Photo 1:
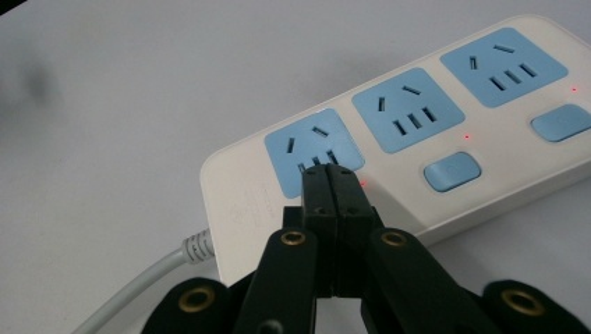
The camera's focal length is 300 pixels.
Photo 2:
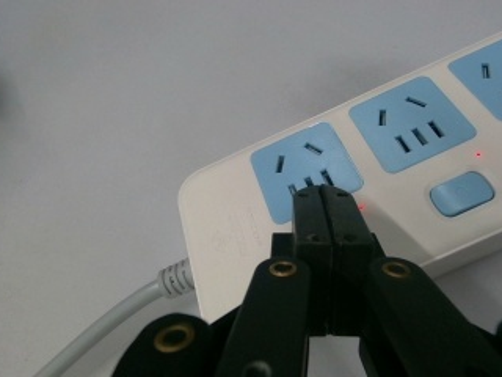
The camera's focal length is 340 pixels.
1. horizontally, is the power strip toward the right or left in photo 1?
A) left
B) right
B)
